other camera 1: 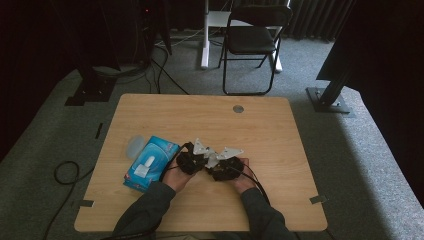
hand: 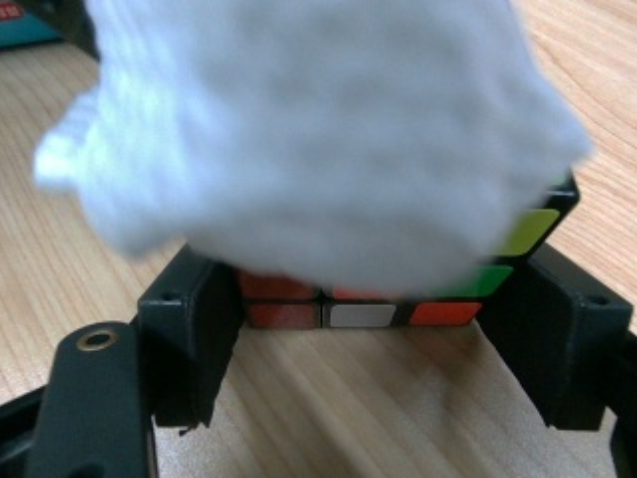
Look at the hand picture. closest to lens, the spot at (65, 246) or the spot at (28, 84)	the spot at (65, 246)
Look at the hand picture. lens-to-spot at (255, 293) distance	8.3 cm
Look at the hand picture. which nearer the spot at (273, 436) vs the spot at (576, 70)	the spot at (273, 436)
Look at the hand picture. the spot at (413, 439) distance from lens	9.5 cm
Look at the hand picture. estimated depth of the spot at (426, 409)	9.8 cm
